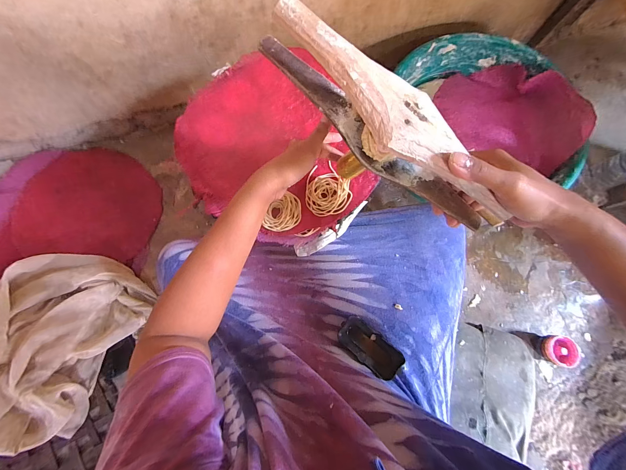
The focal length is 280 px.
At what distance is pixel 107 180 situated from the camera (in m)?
0.75

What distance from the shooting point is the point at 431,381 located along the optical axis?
18.13 inches

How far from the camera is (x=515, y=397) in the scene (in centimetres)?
57.2

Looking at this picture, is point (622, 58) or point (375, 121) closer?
point (375, 121)

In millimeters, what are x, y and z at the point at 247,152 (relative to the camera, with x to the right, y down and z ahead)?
(-113, -142, 473)

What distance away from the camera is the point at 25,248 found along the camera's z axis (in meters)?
0.70

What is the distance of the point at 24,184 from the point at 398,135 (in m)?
1.00

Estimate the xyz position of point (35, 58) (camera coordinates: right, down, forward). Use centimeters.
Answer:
(-54.1, -34.3, 53.8)

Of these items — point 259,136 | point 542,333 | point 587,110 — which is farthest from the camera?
point 542,333

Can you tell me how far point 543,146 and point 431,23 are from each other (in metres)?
0.40

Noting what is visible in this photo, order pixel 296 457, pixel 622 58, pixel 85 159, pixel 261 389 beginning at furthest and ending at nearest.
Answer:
pixel 622 58, pixel 85 159, pixel 261 389, pixel 296 457

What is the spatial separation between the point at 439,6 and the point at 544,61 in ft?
0.90

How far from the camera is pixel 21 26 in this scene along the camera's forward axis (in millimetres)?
482

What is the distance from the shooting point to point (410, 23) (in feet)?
2.20

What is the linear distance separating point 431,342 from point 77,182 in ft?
3.12

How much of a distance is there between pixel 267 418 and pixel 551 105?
2.825 feet

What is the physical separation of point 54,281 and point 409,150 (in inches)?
33.49

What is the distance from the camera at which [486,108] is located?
686 millimetres

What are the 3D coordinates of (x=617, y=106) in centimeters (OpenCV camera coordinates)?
(91.5, -38.6, 82.9)

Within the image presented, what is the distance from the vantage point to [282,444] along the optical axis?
0.25 meters

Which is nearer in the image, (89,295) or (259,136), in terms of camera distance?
(259,136)

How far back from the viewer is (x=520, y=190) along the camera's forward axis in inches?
10.00

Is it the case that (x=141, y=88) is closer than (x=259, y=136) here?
No
